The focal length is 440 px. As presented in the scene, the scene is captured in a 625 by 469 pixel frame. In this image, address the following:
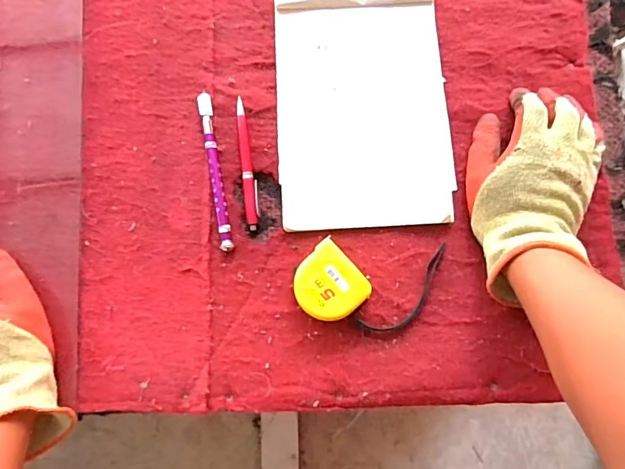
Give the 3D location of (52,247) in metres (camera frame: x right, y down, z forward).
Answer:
(-0.265, 0.013, 0.460)

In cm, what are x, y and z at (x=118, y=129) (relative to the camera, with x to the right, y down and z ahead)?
(-20.8, -11.2, 48.2)

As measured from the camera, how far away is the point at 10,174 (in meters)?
0.470

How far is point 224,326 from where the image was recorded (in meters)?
0.449

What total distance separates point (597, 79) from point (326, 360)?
43.4cm

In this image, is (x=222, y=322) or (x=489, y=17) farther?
(x=489, y=17)

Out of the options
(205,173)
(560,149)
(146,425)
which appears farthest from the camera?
(146,425)

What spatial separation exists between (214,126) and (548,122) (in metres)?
0.342

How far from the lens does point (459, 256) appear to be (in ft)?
1.496

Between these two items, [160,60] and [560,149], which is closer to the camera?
[560,149]

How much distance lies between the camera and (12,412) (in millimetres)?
364

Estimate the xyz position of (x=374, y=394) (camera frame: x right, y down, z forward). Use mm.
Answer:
(62, 160, 439)

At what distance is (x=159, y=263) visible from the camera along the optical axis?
1.510ft

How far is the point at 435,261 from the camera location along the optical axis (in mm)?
453

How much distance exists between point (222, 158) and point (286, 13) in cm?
17.8

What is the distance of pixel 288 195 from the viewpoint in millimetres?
462

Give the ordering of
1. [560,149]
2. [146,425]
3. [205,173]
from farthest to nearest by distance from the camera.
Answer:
[146,425] → [205,173] → [560,149]

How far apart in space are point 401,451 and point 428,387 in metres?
0.929

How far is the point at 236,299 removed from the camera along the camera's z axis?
0.453 metres

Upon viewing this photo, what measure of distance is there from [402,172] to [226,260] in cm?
20.5

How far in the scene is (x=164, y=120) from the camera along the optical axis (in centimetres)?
48.3

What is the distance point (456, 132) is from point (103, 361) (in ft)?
1.432
